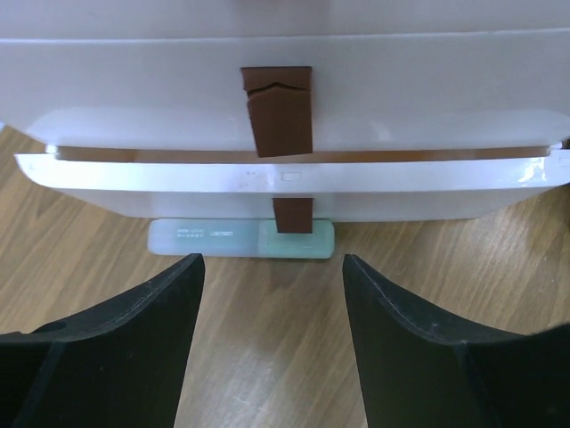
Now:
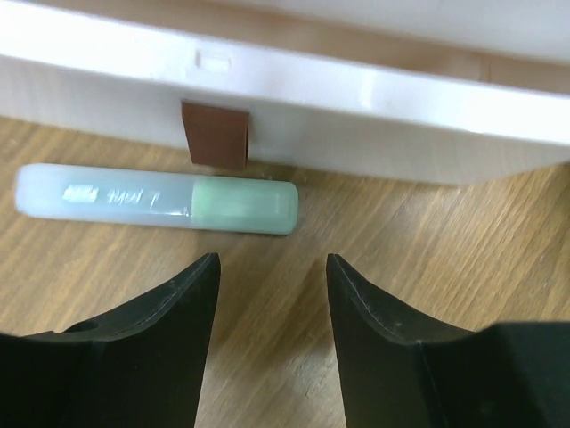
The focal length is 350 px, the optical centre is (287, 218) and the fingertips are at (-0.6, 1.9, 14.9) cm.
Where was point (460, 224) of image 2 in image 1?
[470, 240]
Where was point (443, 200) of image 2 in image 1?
[452, 226]
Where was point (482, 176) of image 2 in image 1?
[481, 210]
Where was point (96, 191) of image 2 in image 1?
[200, 232]
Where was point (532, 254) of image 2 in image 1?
[536, 256]
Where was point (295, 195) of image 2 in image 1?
[331, 228]
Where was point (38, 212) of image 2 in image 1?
[163, 249]
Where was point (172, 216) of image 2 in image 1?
[245, 249]
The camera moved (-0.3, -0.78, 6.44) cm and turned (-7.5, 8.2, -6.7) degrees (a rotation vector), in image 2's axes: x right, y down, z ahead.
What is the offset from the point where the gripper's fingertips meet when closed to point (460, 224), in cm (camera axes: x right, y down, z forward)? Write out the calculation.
Same point in image 1: (470, 240)
Lens distortion: small
With the camera's turn undone = (470, 240) rotated by (7.5, -8.2, 6.7) degrees = (409, 211)
Parallax in x = 409 - 460 = -51 px
Pixels from centre = 409 - 287 = 122 px
Depth = (focal length * move right - pixels from centre * move ahead) / parallax = (350 * (-0.3) - 122 * 6.44) / (-51) = (-105 - 785.68) / (-51) = -890.68 / (-51) = 17.5 cm
Right of the camera ≈ 8.8 cm
Down from the camera ≈ 0.3 cm
From the fingertips = (right, down, depth) - fingertips = (8.8, 0.3, 17.5) - (-0.6, 1.9, 14.9) = (9.4, -1.6, 2.6) cm
If I closed now, would that point be between the fingertips? no
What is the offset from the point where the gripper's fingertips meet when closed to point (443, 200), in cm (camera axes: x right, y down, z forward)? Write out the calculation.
Same point in image 1: (452, 226)
Lens distortion: small
With the camera's turn undone = (452, 226) rotated by (7.5, -8.2, 6.7) degrees = (395, 196)
Parallax in x = 395 - 443 = -48 px
Pixels from centre = 395 - 287 = 108 px
Depth = (focal length * move right - pixels from centre * move ahead) / parallax = (350 * (-0.3) - 108 * 6.44) / (-48) = (-105 - 695.52) / (-48) = -800.52 / (-48) = 16.7 cm
Right of the camera = (x - centre x) * depth / focal length = (443 - 287) * 16.7 / 350 = 7.4 cm
Down from the camera = (y - centre y) * depth / focal length = (200 - 218) * 16.7 / 350 = -0.9 cm
From the fingertips = (right, down, depth) - fingertips = (7.4, -0.9, 16.7) - (-0.6, 1.9, 14.9) = (8.0, -2.8, 1.8) cm
If I closed now, would that point be between the fingertips? no
